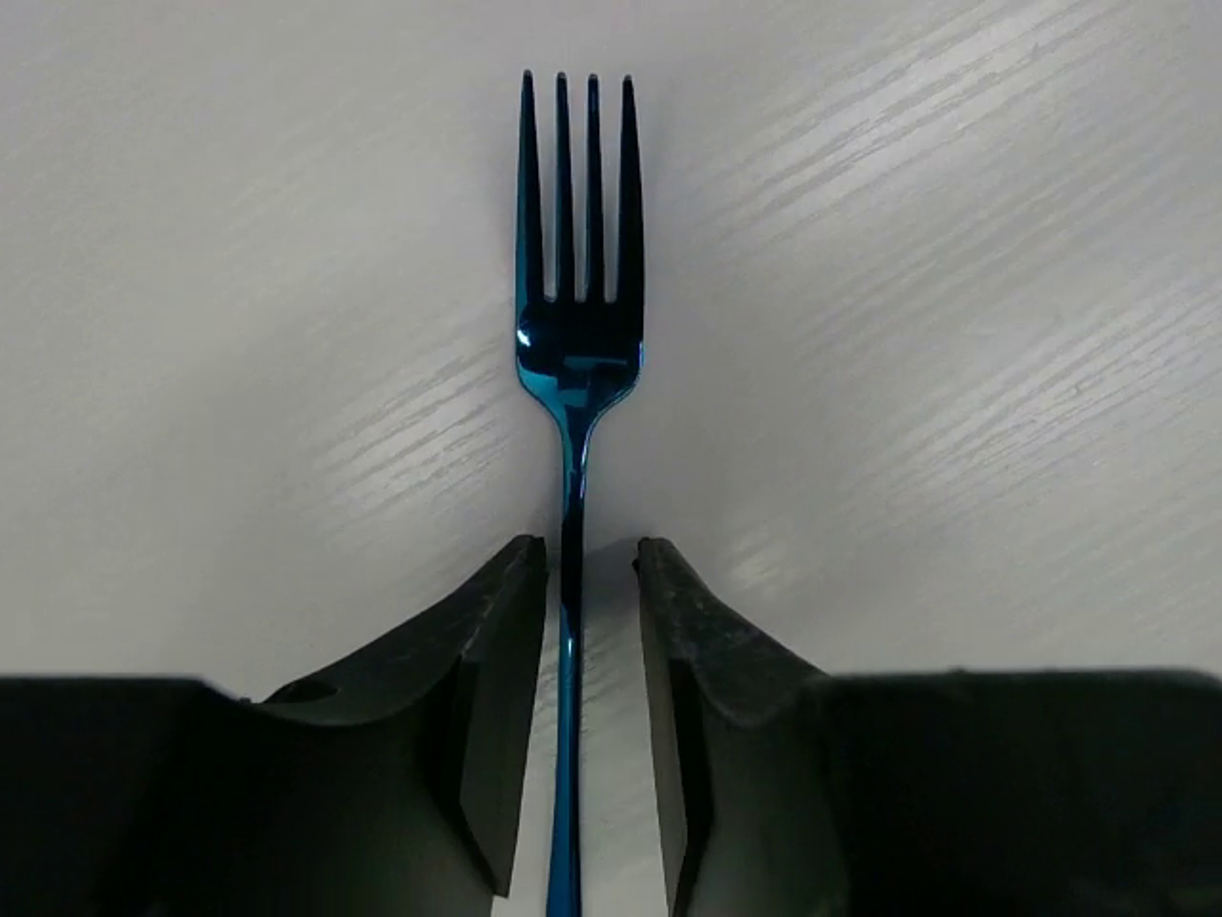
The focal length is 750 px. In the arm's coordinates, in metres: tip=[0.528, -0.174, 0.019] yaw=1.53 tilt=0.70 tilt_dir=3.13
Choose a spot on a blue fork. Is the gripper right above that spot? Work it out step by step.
Blue fork: at (579, 344)
Going straight down, the gripper lands at: (586, 551)
Offset right in the picture ~ 0.000 m
Offset up in the picture ~ 0.041 m
Picture right, in the arm's axes = (cos(yaw), sin(yaw)) = (cos(1.53), sin(1.53)) = (0.041, 0.999)
Picture up, in the arm's axes = (-sin(yaw), cos(yaw)) = (-0.999, 0.041)
Move = offset right * picture right + offset up * picture up = 0.000 * (0.041, 0.999) + 0.041 * (-0.999, 0.041) = (-0.041, 0.002) m
New position = tip + move = (0.528, -0.174) + (-0.041, 0.002) = (0.487, -0.172) m
Length of the move = sqrt((-0.041)**2 + 0.002**2) = 0.041 m
Lined up (within 0.02 m)? 0.041 >= 0.02, so no
